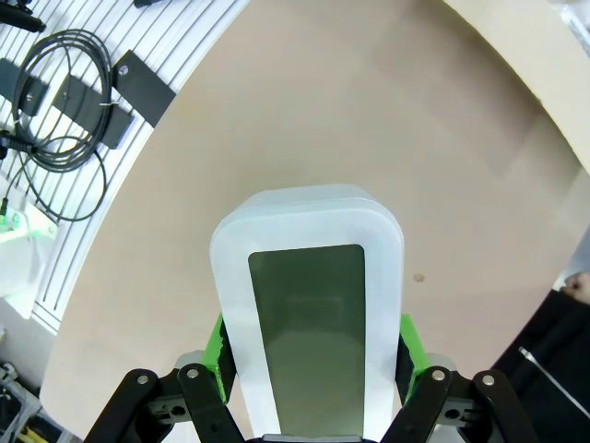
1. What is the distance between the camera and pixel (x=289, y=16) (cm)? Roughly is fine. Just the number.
27
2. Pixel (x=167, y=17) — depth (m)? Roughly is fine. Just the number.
0.37
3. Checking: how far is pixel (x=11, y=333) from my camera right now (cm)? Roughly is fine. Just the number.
117
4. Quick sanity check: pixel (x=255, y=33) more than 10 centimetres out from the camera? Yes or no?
yes
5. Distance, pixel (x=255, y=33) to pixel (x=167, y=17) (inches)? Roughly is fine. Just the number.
8
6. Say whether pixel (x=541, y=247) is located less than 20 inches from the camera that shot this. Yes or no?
yes
